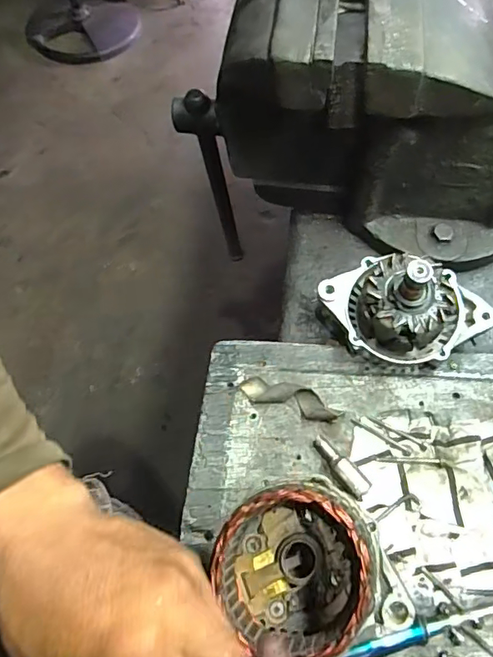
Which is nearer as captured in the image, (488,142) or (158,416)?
(488,142)

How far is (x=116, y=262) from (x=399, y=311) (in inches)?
53.81

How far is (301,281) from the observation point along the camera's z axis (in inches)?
23.01

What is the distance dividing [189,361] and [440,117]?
115.4cm

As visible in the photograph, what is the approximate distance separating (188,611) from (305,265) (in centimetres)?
41.8

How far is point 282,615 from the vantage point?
1.342 feet

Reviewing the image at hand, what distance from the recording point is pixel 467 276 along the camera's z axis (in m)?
0.563

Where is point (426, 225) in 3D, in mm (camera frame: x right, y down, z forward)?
(220, -126, 556)

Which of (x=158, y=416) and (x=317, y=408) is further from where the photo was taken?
(x=158, y=416)

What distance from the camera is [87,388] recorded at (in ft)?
4.959

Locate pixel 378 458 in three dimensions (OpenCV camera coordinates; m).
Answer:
(0.132, 0.123, 0.472)

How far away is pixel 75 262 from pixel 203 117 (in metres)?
1.302

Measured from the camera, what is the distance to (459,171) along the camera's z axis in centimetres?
47.9

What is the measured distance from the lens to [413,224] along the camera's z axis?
1.836 feet

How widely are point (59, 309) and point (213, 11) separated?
4.852ft

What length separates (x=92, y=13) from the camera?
205.4 centimetres

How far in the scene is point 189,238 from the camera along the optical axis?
5.585ft

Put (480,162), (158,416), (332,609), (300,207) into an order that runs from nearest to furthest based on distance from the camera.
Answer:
(332,609) → (480,162) → (300,207) → (158,416)

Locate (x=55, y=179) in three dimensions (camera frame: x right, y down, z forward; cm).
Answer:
(-65.0, -54.5, 188.4)

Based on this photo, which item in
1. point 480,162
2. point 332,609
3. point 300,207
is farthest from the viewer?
point 300,207

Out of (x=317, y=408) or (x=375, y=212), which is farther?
(x=375, y=212)

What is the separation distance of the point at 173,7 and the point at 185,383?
5.649ft

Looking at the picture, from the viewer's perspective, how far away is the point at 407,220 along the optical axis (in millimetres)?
563
